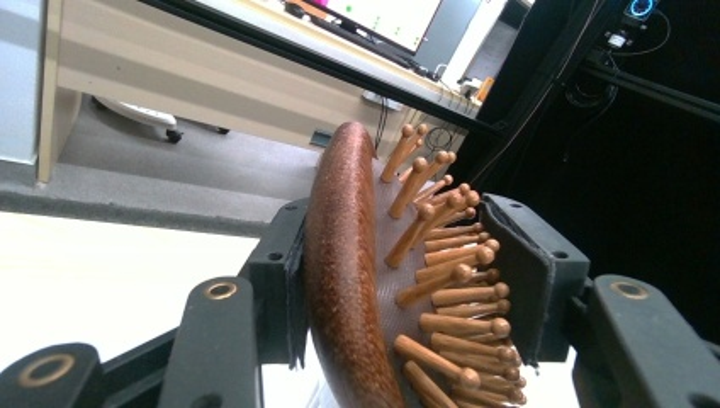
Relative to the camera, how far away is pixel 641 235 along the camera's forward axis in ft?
3.68

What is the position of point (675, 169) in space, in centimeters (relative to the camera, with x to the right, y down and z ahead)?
(91.1, -10.2, 105.9)

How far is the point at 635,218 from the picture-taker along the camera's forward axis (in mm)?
1137

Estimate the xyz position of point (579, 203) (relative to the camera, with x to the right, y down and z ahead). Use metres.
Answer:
(0.768, -0.004, 1.284)

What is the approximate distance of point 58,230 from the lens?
0.931ft

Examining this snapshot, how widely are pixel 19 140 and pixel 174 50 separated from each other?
1.647 ft

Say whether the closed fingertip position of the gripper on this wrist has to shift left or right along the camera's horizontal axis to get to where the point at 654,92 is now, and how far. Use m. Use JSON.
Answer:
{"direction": "right", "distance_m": 0.845}

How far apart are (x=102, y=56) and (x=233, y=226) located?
64.9 cm

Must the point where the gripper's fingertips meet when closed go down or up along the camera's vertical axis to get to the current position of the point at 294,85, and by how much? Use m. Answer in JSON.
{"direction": "up", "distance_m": 0.413}

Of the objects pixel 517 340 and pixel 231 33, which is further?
pixel 231 33

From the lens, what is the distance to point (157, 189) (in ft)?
4.38

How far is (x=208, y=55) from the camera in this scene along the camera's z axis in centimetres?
111.4

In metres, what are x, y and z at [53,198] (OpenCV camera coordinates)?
(-0.918, -0.018, 1.091)

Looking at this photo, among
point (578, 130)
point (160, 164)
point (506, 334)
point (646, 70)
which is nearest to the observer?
point (506, 334)

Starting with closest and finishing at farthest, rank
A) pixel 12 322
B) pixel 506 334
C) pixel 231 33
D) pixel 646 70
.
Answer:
pixel 506 334 → pixel 12 322 → pixel 231 33 → pixel 646 70

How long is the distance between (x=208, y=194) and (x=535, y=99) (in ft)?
4.11

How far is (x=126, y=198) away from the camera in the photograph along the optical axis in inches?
48.44

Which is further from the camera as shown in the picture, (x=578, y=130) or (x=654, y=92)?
(x=578, y=130)

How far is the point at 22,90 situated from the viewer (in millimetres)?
971

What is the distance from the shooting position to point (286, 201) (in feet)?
5.45

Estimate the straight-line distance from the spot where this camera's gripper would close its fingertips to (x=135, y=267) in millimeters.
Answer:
254

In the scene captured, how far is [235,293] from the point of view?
0.07 meters

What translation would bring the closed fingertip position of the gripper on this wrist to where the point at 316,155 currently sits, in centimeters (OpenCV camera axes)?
(-27.7, -30.2, 212.5)

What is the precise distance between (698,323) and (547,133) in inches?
27.66

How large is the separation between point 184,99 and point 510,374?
1.30m

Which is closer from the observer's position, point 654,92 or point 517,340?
point 517,340

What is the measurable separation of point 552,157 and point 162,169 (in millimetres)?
1503
